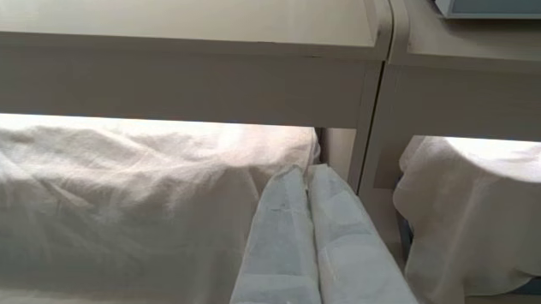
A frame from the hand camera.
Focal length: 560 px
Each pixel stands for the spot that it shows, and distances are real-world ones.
<question>I'm wondering how far the spot at (14,249) is from the spot at (269,102).</question>
<answer>55.1 centimetres</answer>
<question>I'm wondering how far the spot at (478,247) is from the spot at (377,51).</question>
<answer>44.8 centimetres</answer>
<question>I'm wondering how far the spot at (150,282) is from the spot at (166,153).</question>
<answer>21.2 centimetres</answer>
<question>Which one is more distant from the lens: the spot at (166,153) or the spot at (269,102)?</question>
<answer>The spot at (166,153)</answer>
